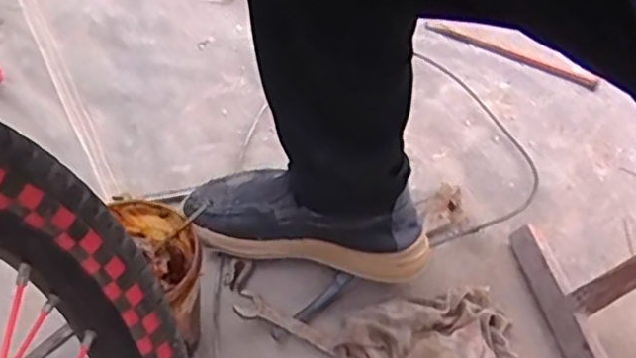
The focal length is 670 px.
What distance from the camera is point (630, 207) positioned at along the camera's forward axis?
2.631 ft

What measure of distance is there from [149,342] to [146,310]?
0.078 ft

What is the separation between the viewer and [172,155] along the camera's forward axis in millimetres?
845

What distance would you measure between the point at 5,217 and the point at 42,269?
4.4cm

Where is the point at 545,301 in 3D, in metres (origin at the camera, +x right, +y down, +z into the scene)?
(0.227, 0.123, 0.668)

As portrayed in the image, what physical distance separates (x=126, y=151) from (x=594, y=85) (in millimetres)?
661

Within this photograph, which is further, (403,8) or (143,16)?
(143,16)

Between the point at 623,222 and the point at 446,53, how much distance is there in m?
0.378

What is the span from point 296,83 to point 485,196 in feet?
1.228

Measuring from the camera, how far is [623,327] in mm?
682

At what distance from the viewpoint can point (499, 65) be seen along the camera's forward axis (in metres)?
1.017

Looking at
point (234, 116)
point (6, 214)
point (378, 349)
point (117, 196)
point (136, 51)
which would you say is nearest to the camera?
point (6, 214)

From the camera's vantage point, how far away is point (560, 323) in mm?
646

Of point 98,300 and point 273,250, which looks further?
point 273,250

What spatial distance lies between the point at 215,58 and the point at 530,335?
0.619 m

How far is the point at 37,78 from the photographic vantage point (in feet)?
3.394

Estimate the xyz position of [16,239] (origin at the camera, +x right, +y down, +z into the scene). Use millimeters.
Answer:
(-151, 31, 327)

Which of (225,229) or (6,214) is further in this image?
(225,229)

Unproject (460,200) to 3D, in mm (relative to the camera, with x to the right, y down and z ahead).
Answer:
(168, 26, 797)

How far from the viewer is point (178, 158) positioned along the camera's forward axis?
84.3cm

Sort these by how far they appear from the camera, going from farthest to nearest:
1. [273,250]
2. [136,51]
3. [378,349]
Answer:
[136,51]
[273,250]
[378,349]

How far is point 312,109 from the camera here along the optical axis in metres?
0.526

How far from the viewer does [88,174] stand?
80.5 cm
